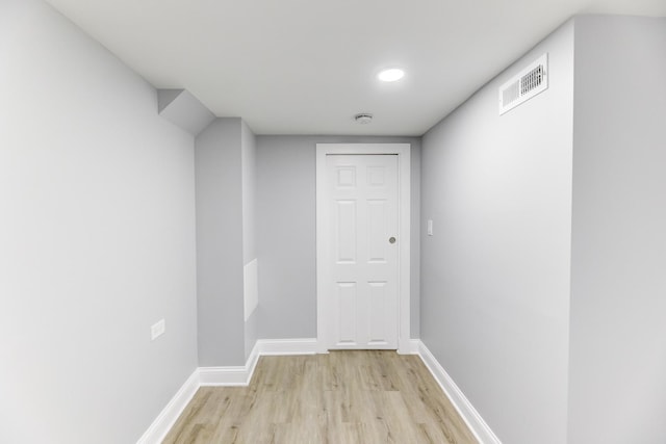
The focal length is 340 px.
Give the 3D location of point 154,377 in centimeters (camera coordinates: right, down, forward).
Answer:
(-112, 98, 211)

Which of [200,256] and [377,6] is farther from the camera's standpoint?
[200,256]

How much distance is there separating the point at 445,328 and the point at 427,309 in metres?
0.50

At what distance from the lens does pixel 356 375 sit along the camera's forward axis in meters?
3.00

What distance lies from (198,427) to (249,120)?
7.64 feet

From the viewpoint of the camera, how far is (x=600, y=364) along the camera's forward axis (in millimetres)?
1380

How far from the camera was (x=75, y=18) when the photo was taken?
1397 mm

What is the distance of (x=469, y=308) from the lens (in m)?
2.31

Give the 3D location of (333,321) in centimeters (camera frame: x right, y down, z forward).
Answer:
(1, 105, 353)

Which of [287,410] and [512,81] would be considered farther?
[287,410]

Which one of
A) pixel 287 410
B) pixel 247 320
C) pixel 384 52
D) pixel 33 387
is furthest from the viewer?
pixel 247 320

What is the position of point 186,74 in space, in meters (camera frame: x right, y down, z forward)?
(-0.84, -0.85, 1.95)

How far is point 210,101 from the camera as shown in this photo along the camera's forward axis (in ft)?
7.81

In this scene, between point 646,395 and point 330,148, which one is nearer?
point 646,395

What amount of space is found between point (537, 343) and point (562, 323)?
221mm

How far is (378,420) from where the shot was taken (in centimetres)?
235

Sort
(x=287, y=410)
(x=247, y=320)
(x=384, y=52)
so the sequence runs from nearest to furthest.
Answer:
(x=384, y=52) < (x=287, y=410) < (x=247, y=320)

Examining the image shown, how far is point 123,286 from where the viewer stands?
1.79 meters

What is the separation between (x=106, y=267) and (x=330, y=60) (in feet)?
5.03

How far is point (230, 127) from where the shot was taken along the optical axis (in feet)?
9.04

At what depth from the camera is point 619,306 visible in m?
1.37

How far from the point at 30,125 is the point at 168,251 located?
46.7 inches

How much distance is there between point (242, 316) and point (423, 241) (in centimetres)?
185
